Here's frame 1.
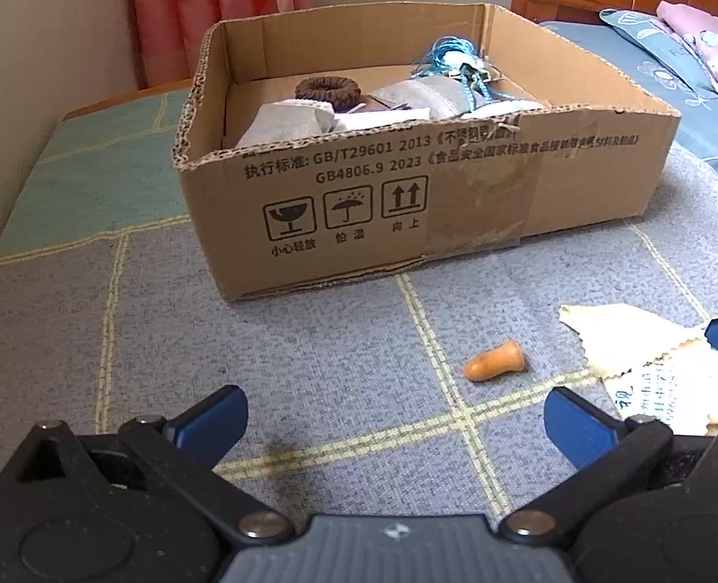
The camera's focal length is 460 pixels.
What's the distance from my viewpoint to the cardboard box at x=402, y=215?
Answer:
0.192 meters
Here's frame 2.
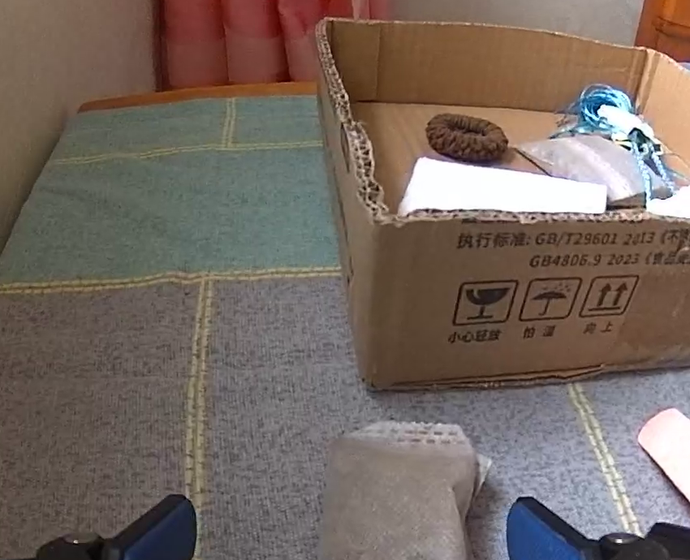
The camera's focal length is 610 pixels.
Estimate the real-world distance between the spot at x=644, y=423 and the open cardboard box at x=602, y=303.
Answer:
0.055 meters
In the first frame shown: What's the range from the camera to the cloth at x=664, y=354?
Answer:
0.163 meters
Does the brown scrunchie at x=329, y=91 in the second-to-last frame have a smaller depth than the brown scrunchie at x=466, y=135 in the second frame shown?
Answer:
yes
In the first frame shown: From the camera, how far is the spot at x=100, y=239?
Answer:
0.240 meters
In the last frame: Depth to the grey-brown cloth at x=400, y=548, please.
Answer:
0.149 meters
